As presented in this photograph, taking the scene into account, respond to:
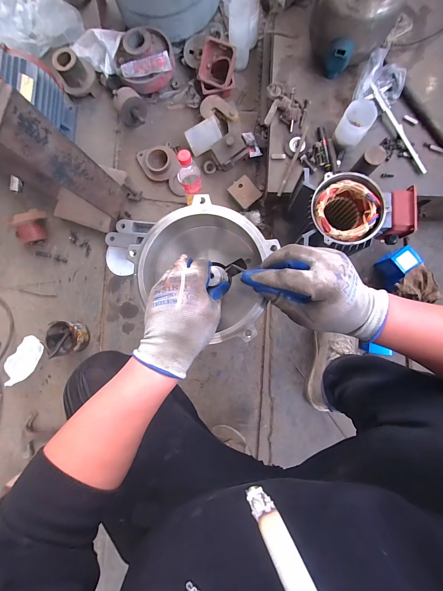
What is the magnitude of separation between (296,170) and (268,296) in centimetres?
57.9

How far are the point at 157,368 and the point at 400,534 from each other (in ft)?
0.842

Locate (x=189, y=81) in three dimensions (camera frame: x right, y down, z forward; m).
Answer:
(-0.108, -0.714, 0.859)

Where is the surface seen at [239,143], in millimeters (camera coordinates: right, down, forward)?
(55, -452, 764)

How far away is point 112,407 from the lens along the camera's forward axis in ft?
0.898

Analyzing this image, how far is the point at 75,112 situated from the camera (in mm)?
892

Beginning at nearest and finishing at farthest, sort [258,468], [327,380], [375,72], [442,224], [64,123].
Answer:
[258,468] → [327,380] → [375,72] → [442,224] → [64,123]

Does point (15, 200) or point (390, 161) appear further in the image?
point (15, 200)

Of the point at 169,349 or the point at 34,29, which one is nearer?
the point at 169,349

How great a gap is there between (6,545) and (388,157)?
1018mm

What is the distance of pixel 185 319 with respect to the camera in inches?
11.69

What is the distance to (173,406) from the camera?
1.618 feet

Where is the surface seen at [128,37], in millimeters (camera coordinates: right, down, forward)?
(-278, -770, 768)

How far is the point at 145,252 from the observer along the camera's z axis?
0.370 meters

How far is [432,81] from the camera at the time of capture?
721 mm

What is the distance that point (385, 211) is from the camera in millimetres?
575

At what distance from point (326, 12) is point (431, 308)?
0.790 metres

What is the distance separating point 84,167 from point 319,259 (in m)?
0.642

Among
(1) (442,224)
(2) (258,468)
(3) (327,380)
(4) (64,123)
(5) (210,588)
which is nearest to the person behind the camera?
(5) (210,588)

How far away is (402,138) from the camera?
2.347ft

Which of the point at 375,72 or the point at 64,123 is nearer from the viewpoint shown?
the point at 375,72

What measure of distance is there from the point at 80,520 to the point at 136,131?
39.72 inches

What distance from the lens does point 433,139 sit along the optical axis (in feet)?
2.303
